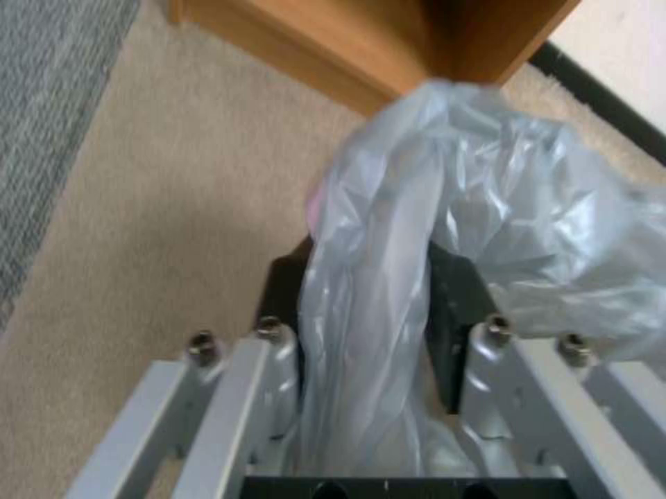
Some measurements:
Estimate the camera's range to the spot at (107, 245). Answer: about 300 millimetres
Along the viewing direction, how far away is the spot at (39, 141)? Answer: about 309 millimetres
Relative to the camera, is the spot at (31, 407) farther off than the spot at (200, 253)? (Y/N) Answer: N
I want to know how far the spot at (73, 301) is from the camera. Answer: about 277 millimetres
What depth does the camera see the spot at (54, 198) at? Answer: about 298 millimetres
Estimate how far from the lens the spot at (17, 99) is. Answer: about 312 millimetres
